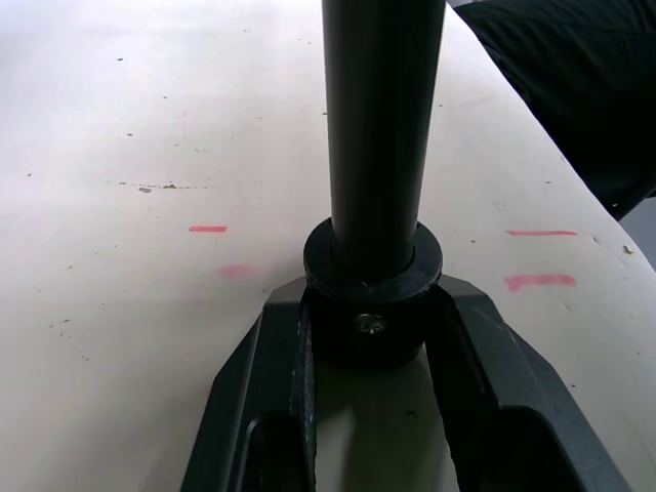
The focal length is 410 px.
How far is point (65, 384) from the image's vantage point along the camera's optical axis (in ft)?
0.299

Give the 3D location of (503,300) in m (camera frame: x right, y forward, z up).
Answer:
(0.049, 0.111, -0.015)

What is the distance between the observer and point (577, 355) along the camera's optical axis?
3.93 inches

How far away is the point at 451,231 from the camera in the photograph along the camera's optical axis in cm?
13.1

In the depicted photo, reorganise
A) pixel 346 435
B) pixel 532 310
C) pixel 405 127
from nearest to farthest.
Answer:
pixel 405 127 → pixel 346 435 → pixel 532 310

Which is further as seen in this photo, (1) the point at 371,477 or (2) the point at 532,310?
(2) the point at 532,310

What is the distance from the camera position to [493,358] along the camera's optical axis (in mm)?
63

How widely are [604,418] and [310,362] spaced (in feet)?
0.223

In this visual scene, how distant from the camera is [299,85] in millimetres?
200

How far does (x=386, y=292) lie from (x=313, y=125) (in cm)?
11.7

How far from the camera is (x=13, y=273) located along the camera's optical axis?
0.114 m

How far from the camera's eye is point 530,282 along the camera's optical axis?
0.382 ft

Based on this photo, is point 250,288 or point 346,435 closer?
point 346,435

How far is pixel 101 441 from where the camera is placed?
0.272ft

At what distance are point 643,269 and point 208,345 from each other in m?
0.128

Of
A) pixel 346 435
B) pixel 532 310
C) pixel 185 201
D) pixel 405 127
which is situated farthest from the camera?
pixel 185 201

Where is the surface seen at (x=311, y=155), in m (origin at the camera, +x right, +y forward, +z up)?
(-0.007, 0.158, 0.036)

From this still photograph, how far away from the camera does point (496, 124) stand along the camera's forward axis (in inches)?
7.16

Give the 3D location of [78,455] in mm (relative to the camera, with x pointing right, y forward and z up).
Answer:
(-51, 81, -42)

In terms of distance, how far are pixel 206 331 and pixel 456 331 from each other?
6.2 centimetres

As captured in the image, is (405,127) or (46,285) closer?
(405,127)

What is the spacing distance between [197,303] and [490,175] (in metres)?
0.116

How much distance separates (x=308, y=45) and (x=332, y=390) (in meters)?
0.210
